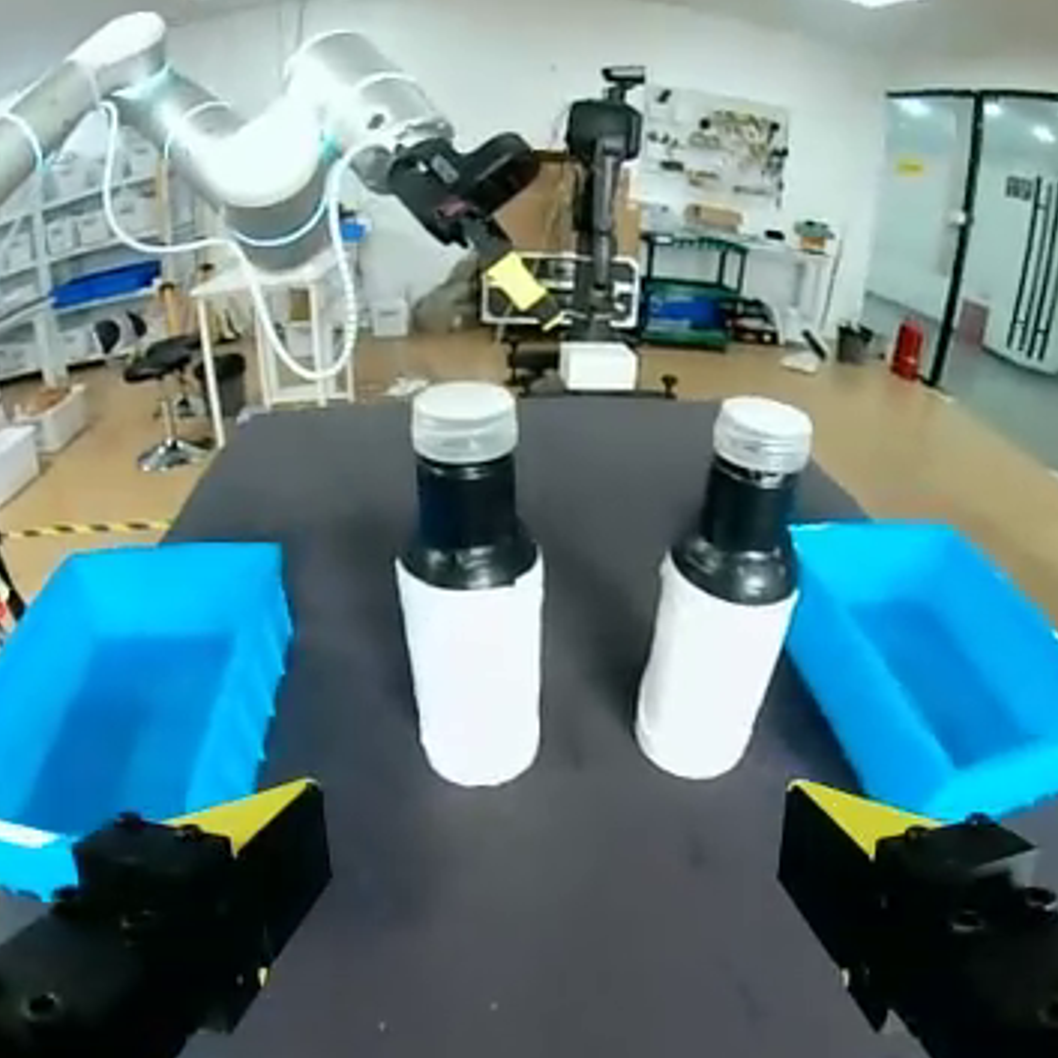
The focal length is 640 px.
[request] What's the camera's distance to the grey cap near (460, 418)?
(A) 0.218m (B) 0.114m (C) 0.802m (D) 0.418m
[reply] (A) 0.218m
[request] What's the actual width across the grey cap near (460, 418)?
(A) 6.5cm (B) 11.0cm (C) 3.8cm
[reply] (C) 3.8cm
